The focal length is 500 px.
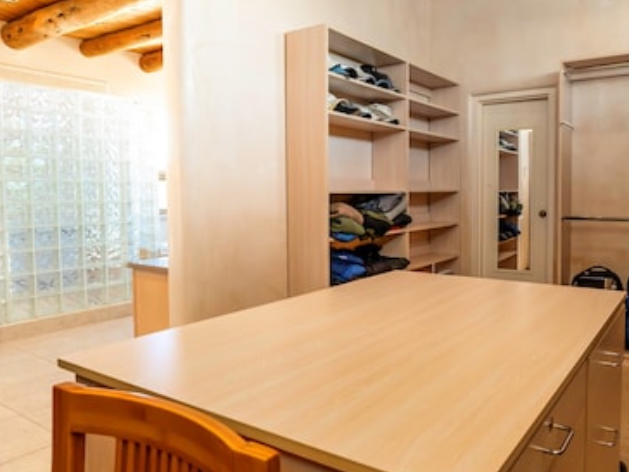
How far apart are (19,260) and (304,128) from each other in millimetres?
2970

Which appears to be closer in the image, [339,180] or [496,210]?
[339,180]

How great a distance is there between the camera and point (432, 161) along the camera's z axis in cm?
420

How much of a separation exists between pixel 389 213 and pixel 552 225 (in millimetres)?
1372

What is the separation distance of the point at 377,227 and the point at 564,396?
2.17 meters

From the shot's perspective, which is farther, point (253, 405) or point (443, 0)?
point (443, 0)

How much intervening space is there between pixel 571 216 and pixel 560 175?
45cm

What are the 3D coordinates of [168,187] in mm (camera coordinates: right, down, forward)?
(-667, -233, 2524)

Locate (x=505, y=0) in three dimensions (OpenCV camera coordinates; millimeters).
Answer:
(1511, -1859, 3746)

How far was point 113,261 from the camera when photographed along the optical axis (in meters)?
5.15

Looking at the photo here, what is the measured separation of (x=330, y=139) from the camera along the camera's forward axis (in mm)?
3303

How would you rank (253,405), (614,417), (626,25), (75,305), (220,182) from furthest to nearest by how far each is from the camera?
(75,305)
(626,25)
(220,182)
(614,417)
(253,405)

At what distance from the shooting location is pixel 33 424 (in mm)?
2825

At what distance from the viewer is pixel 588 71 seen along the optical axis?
338cm

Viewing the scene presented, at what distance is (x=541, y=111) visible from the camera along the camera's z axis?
3.69 metres

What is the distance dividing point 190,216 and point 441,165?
2.40m

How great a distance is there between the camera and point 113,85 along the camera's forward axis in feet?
18.3

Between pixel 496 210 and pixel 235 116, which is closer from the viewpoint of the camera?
pixel 235 116

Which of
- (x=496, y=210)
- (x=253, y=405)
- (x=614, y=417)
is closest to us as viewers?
(x=253, y=405)

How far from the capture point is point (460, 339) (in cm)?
118

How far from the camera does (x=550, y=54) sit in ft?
11.7

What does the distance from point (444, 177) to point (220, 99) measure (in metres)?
2.19

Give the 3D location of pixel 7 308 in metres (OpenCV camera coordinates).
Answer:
(-2.38, 0.57, 4.48)
